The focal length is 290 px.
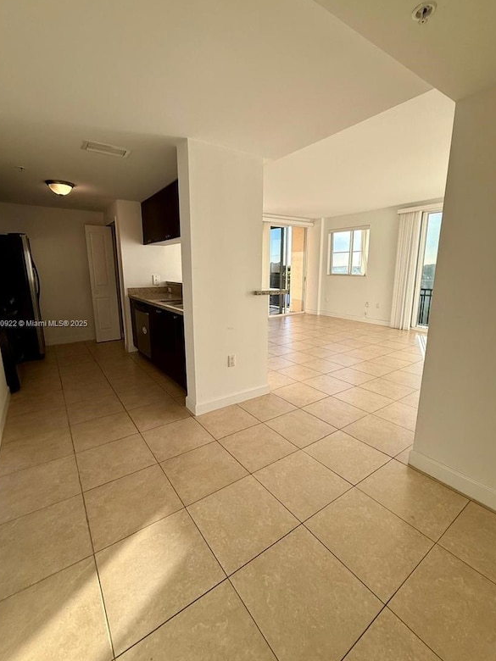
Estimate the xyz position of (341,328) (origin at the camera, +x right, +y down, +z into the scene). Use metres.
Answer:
(2.02, -0.06, 6.25)

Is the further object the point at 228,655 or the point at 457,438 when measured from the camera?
the point at 457,438

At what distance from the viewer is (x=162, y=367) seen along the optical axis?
11.5 feet

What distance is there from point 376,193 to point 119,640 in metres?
5.76

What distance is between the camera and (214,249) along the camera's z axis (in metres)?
2.43

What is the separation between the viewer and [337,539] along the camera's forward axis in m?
1.44

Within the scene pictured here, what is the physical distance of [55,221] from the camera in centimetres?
483

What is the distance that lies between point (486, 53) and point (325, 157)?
210cm

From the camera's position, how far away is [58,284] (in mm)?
5012

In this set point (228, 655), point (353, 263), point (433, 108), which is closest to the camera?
point (228, 655)

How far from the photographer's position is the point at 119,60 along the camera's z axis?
134 centimetres

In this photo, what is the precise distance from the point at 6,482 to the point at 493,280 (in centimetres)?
304

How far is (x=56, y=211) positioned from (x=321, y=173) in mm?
4315

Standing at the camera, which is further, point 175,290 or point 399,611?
point 175,290

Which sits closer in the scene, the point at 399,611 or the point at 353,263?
the point at 399,611

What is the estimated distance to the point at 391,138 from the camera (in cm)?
265

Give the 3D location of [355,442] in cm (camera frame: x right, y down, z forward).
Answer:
(82, 85, 222)

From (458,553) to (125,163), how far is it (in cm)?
363

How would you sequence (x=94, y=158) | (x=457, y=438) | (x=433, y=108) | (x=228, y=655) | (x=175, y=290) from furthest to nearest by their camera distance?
(x=175, y=290) > (x=94, y=158) > (x=433, y=108) > (x=457, y=438) > (x=228, y=655)

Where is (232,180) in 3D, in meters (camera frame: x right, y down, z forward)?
(-0.13, -1.29, 2.44)

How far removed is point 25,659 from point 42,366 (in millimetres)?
3640

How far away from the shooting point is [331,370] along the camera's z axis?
12.4 ft

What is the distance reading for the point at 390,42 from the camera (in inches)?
45.2
